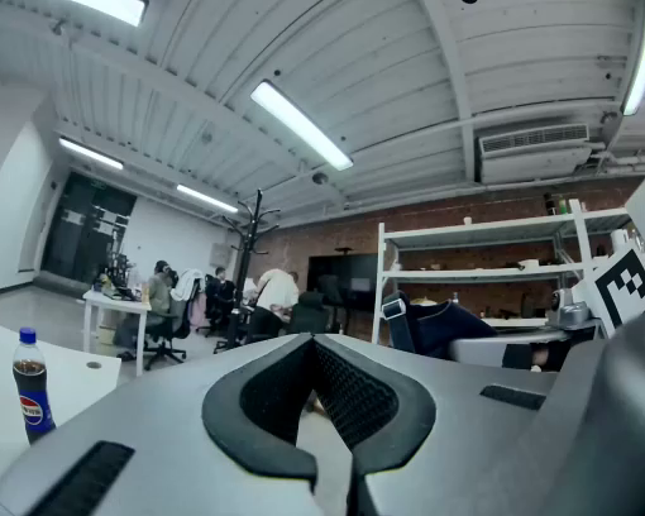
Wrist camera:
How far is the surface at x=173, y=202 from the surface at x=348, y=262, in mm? 4434 mm
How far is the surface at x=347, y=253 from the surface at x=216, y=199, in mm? 2612 mm
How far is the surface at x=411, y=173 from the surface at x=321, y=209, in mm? 1846 mm
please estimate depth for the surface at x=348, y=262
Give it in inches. 107.1 in
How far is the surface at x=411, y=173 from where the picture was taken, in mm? 2516 mm
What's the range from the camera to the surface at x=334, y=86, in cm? 135.0 cm
